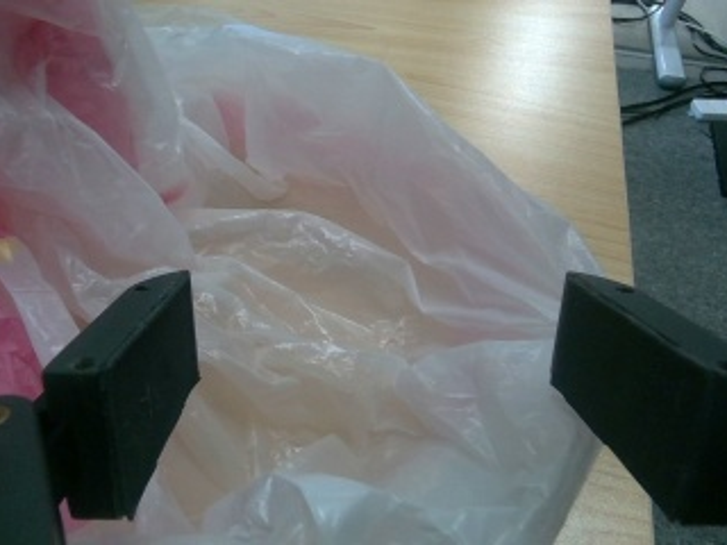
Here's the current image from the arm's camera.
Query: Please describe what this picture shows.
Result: A crumpled, translucent plastic bag with some pink material at the left lies on a light wooden table, with two dark gripper fingers in the foreground and a grey floor with cables at the upper right.
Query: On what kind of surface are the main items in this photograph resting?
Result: A light wood-grain tabletop
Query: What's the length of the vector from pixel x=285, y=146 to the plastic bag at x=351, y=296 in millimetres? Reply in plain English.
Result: The distance is about 62 mm.
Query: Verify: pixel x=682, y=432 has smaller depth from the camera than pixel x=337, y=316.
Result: Yes
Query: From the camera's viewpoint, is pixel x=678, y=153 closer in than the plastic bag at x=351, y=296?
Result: No
